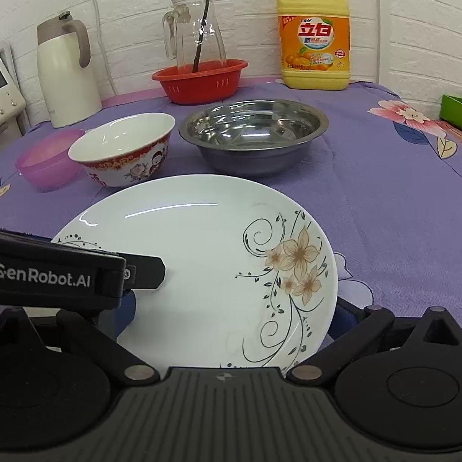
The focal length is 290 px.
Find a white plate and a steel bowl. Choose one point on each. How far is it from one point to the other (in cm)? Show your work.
White plate: at (247, 292), depth ≈ 14.0 cm
Steel bowl: at (247, 137), depth ≈ 29.4 cm
Gap in the image plane ≈ 12.5 cm
Depth gap = 29.4 − 14.0 = 15.4 cm
Distance = √(gap in the image plane² + depth gap²) = √(12.5² + 15.4²) = 19.8 cm
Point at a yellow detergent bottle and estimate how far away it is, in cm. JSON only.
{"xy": [313, 23], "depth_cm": 41.8}
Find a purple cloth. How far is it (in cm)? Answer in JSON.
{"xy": [428, 228], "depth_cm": 18.1}
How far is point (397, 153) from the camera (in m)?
0.27
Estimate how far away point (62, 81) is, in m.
0.47
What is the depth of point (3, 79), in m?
0.51
